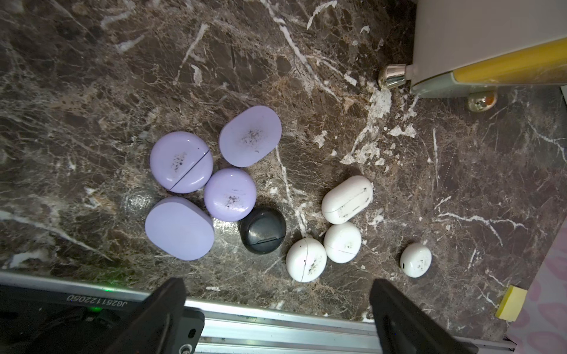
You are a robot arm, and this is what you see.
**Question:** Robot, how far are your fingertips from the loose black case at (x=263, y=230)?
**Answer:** around 10.5cm

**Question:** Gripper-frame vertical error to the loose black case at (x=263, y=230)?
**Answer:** down 4.7cm

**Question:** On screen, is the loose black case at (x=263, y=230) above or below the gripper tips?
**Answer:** above

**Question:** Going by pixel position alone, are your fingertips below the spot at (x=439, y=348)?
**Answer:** no

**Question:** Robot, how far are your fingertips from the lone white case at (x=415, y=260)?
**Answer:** around 28.6cm

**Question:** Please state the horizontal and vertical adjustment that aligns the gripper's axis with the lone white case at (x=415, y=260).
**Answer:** right 20.2cm, down 14.4cm

